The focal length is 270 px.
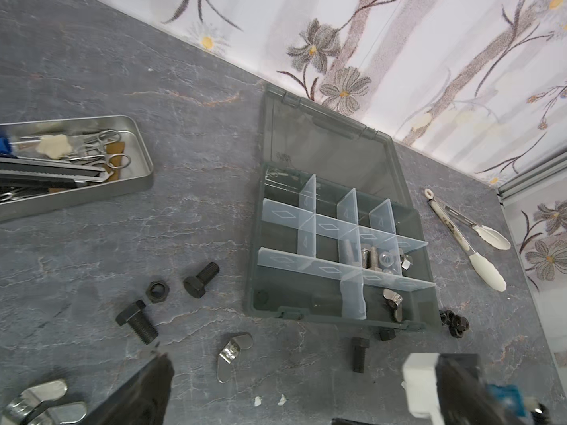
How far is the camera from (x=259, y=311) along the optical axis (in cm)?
29.0

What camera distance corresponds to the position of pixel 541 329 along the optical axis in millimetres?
540

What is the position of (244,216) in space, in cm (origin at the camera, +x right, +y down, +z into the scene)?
(-5.4, 0.6, 38.9)

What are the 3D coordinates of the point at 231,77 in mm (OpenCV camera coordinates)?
(-91, -231, 501)

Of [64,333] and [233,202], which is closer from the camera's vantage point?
[64,333]

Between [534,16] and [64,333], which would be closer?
[64,333]

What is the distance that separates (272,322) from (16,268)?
265 millimetres

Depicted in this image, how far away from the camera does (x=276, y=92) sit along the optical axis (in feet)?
1.708

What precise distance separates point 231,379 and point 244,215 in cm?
19.3

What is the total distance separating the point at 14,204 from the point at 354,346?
16.21 inches

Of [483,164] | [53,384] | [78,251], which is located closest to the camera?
[53,384]

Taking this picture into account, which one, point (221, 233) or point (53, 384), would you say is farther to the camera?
point (221, 233)

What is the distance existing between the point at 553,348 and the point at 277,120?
0.810 metres

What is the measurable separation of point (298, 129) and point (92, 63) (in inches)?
12.45

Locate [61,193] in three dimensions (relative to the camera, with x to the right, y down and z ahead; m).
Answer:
(-0.225, -0.018, 0.292)

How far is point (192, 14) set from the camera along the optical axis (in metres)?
0.489

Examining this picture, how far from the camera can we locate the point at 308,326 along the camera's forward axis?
35.5cm

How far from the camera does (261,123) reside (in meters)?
0.480

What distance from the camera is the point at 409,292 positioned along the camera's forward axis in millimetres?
440

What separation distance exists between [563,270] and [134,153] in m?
0.938

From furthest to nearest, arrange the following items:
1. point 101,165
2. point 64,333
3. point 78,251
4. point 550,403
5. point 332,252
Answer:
point 550,403, point 332,252, point 101,165, point 78,251, point 64,333

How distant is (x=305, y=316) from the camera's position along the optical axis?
31.2 cm

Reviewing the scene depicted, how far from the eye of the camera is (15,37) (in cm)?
37.9
